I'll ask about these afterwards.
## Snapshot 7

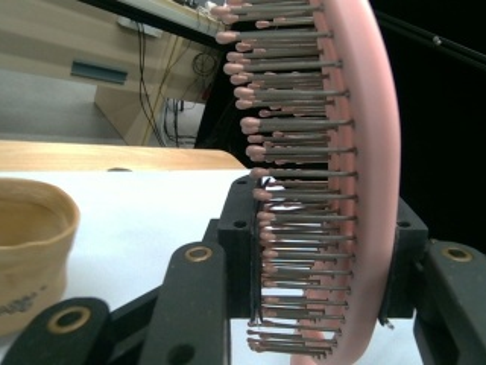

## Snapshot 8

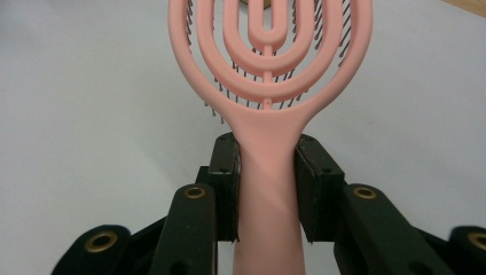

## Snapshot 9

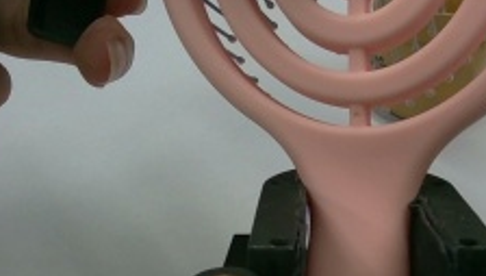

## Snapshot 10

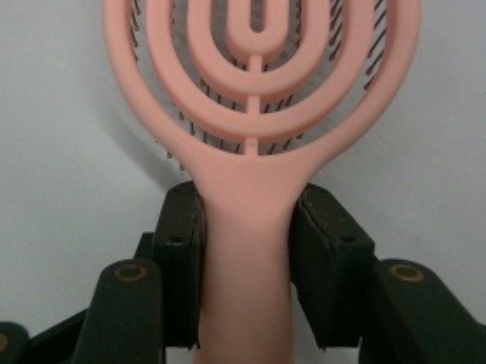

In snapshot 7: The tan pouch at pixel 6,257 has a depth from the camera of 7.2 inches.
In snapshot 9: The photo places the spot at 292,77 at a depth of 3.4 inches.
